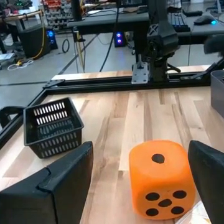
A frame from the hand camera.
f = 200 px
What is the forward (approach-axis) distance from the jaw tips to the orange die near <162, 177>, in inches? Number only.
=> 4.0
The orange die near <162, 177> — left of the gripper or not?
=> no
